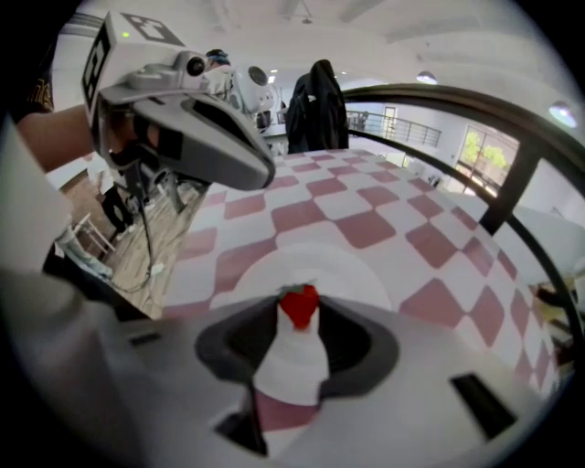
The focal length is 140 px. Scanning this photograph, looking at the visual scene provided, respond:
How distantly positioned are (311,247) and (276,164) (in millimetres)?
370

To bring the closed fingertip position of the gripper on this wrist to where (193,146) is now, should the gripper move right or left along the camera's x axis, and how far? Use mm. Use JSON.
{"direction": "left", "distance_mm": 48}

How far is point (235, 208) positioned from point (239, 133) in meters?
0.181

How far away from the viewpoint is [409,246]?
0.164 meters

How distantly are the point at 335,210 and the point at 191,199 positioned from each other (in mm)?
2608

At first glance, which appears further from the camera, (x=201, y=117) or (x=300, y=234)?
(x=300, y=234)

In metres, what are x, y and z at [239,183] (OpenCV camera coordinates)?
(-0.036, -0.031, 0.083)

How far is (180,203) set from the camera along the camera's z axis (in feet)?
5.693

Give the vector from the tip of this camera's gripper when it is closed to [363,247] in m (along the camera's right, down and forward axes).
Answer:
(0.098, -0.032, 0.067)

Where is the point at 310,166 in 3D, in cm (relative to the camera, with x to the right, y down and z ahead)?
(4.5, -19.2, 38.5)

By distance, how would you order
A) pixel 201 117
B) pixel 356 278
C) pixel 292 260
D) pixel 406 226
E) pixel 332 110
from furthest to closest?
pixel 332 110 → pixel 406 226 → pixel 292 260 → pixel 356 278 → pixel 201 117

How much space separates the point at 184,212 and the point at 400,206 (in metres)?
2.431

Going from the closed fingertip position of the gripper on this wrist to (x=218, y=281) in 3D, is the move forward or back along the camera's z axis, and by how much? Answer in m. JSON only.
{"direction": "forward", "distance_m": 0.043}

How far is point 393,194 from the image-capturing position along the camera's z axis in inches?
10.11

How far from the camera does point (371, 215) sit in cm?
21.6

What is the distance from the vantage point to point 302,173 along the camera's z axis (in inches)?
13.92

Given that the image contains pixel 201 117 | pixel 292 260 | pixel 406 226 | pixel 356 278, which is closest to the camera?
pixel 201 117

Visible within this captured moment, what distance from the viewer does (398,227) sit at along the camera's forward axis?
0.191 metres

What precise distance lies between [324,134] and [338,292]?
24.57 inches

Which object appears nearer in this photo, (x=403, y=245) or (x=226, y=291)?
(x=226, y=291)

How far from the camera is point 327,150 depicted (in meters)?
0.513

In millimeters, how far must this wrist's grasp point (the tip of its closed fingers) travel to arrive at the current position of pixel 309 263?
58

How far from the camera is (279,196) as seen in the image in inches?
10.78

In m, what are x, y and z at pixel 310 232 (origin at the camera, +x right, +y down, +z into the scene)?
(0.022, 0.002, 0.199)

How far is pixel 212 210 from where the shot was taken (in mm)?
260

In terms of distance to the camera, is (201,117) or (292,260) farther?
(292,260)

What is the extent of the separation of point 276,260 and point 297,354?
0.098 meters
